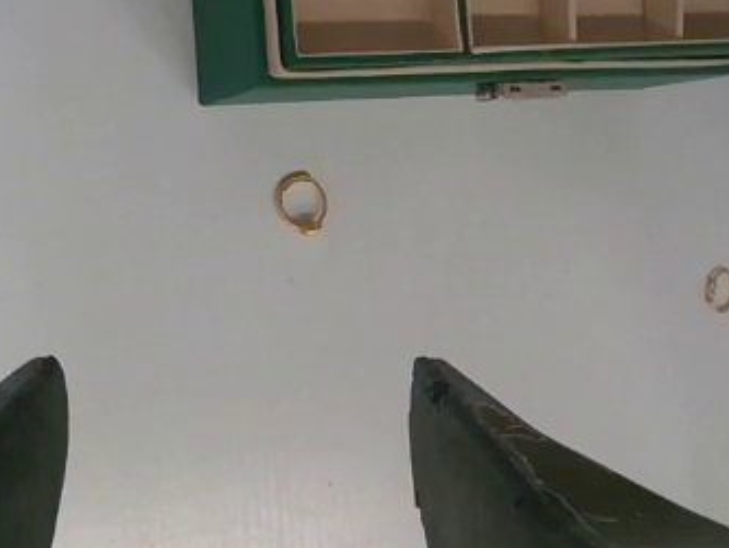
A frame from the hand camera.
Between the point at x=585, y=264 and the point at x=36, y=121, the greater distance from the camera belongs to the point at x=585, y=264.
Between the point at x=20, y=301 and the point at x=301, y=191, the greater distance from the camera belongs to the point at x=301, y=191.
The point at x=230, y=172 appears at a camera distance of 366 mm.
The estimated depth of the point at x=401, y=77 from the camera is 336 mm.
